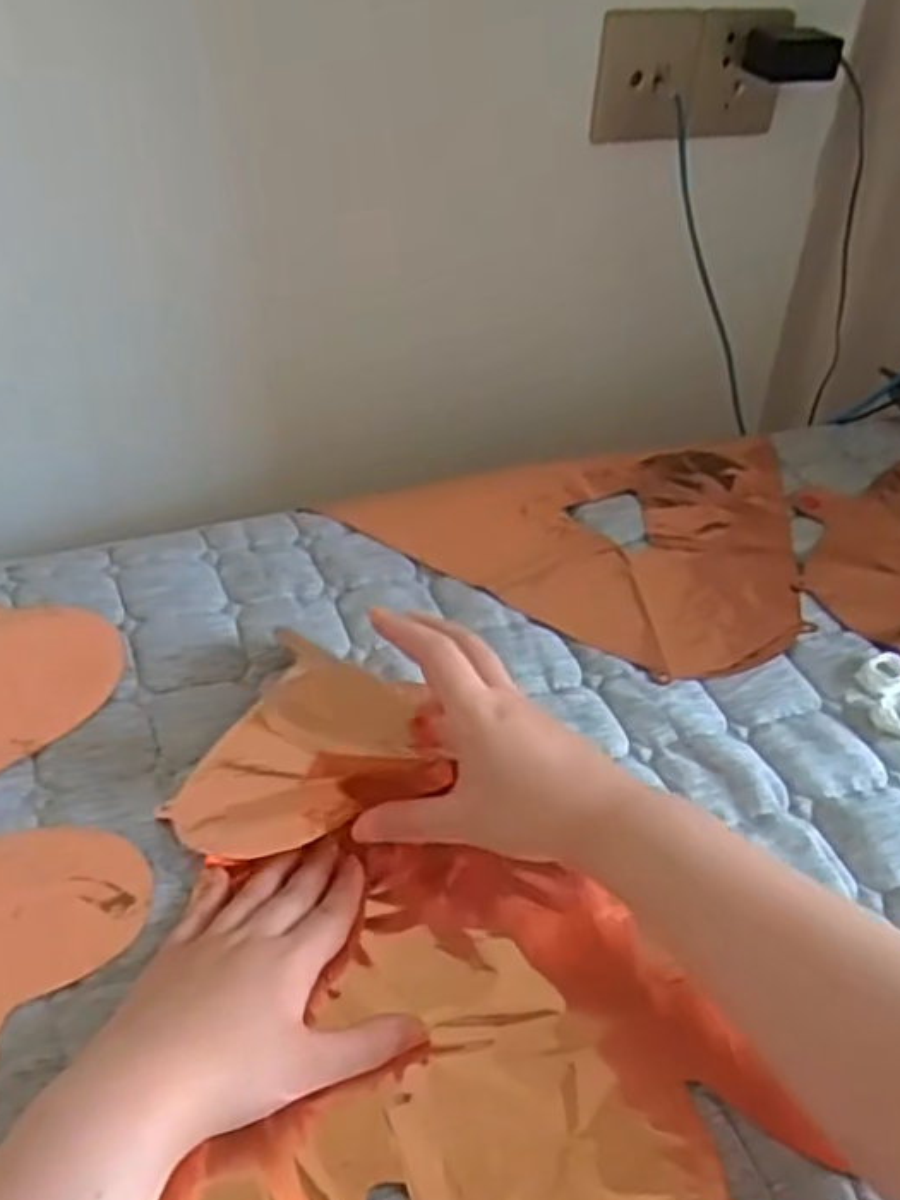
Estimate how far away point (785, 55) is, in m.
0.822
